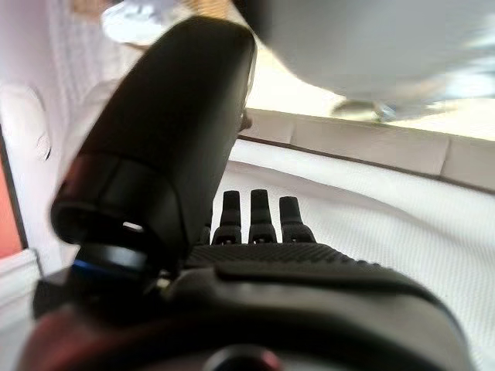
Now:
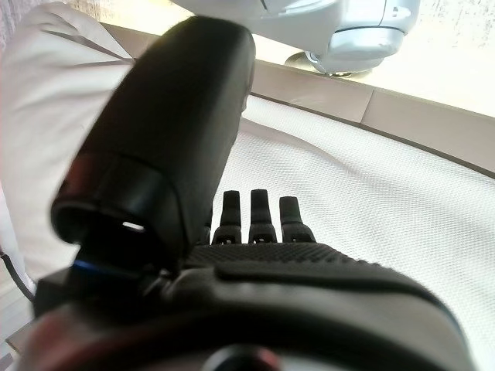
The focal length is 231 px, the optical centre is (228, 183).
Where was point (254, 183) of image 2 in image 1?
hidden
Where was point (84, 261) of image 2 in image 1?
on the gripper
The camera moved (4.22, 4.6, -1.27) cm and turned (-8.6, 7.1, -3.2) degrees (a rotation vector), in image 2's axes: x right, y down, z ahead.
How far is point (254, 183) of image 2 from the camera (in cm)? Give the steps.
Match in image 1: hidden, so can't triangulate
Estimated depth ~ 34.9 cm
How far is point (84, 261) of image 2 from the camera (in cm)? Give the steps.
Match in image 1: it moves with the camera, so can't triangulate
Estimated depth ~ 5.7 cm
